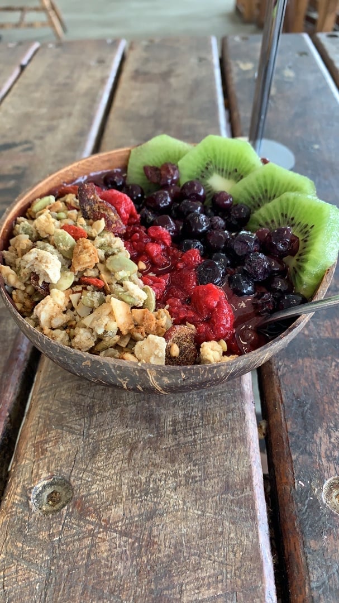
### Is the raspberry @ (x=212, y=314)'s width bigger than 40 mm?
No

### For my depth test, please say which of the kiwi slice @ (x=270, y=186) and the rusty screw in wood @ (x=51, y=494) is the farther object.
kiwi slice

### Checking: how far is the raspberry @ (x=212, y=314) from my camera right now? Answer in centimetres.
22.3

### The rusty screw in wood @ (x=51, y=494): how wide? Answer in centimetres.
1.5

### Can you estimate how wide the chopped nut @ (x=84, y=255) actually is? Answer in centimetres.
1.0

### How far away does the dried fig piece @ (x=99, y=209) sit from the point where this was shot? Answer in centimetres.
25.0

